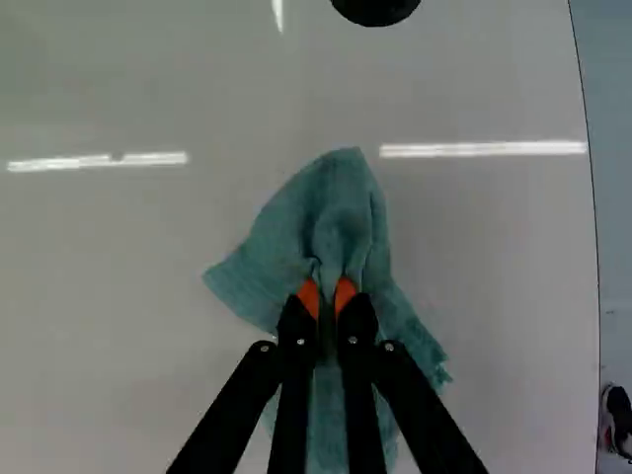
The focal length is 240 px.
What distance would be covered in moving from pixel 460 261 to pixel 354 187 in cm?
12.2

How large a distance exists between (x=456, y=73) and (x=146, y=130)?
285 mm

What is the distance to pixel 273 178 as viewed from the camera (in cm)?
21.1

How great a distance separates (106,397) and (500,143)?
416 millimetres

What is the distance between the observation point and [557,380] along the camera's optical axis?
8.10 inches

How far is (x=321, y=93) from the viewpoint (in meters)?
0.212

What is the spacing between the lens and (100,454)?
0.198 meters

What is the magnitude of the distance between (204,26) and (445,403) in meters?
0.406

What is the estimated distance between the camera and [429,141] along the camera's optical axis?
0.689 feet

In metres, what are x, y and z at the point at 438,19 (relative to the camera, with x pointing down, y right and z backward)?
(-0.209, 0.105, -0.211)

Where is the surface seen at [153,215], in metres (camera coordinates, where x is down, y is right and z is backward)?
(-0.027, -0.153, -0.209)

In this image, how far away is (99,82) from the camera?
0.679 ft

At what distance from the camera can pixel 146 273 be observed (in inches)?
8.17

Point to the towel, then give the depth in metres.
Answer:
(341,218), 0.160 metres

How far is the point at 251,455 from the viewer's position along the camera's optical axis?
20.6 cm
